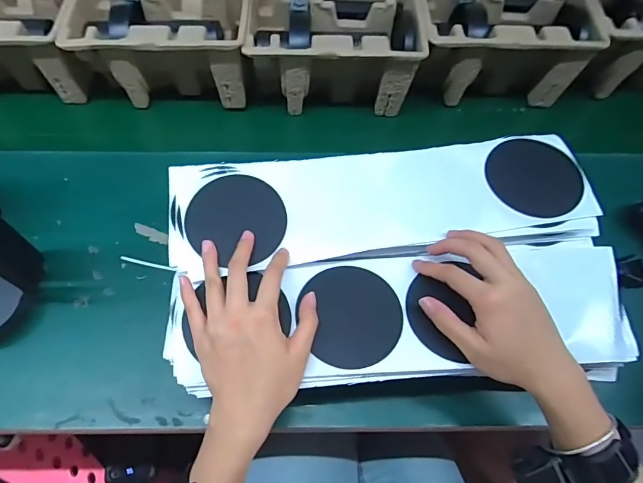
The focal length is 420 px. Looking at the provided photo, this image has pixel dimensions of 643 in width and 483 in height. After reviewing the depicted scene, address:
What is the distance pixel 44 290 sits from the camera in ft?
1.45

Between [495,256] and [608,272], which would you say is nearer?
[495,256]

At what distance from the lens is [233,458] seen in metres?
0.31

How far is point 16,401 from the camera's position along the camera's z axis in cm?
38.9

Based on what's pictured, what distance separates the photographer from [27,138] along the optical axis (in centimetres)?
61.9

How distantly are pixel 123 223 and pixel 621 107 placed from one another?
0.80 metres

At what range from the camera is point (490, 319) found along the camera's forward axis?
1.118 ft

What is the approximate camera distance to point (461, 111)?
0.65 meters

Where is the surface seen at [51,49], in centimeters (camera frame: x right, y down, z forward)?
(-33.3, -23.3, 51.7)

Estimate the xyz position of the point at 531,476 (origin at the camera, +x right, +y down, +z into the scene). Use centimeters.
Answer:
(17.3, 19.6, 34.2)

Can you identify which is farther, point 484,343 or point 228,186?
point 228,186

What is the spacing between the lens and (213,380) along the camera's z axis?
0.33 meters

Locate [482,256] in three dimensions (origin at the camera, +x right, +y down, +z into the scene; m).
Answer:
(0.134, 0.014, 0.361)

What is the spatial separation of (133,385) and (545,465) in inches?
15.19

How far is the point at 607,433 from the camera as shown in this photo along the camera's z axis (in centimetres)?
34.7

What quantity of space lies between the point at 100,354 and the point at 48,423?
3.10 inches

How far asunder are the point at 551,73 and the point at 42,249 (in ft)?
2.26

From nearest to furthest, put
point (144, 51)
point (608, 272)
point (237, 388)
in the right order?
point (237, 388)
point (608, 272)
point (144, 51)

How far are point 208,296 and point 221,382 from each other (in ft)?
0.24

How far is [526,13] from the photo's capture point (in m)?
0.63

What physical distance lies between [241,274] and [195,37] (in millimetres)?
325

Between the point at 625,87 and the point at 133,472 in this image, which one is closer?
the point at 133,472

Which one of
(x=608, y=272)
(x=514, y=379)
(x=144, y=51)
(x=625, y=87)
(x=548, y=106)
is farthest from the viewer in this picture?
(x=625, y=87)
